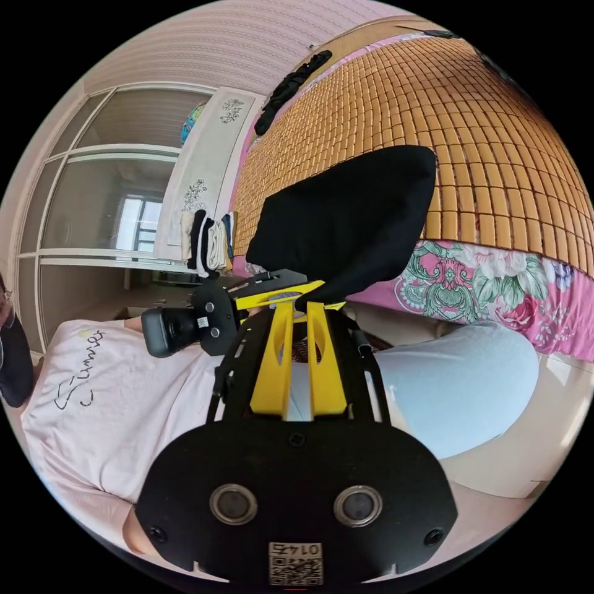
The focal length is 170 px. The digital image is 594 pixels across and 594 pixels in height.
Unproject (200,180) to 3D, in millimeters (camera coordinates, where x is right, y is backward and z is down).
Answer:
(-692, -958, -882)

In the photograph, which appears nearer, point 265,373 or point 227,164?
point 265,373

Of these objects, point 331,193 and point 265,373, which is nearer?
point 265,373

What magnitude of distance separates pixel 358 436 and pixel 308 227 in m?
0.34

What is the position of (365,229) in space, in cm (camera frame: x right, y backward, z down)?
(10.1, -22.5, -10.5)

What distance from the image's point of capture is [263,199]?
0.58m

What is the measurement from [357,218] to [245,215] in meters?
0.69

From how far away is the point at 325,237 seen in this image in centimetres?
29.0

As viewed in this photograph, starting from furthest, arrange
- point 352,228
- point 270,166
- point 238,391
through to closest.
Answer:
1. point 270,166
2. point 352,228
3. point 238,391

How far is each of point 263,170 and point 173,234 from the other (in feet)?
2.61

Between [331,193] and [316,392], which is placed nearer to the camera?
[316,392]

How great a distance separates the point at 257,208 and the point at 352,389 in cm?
72.1

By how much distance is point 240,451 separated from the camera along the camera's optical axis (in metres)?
0.04

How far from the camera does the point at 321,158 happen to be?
33.7 cm

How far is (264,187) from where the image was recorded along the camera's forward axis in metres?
0.60

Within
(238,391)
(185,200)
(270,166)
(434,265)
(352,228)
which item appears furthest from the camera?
(185,200)

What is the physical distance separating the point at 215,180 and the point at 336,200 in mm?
1229

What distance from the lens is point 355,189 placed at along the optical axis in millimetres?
233

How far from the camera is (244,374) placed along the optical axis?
69 millimetres

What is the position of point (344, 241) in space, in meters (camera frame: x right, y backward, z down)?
(0.077, -0.258, -0.096)

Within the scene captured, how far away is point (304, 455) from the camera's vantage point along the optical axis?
0.04 m

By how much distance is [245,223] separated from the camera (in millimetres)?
743

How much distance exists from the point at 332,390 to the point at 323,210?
0.31m
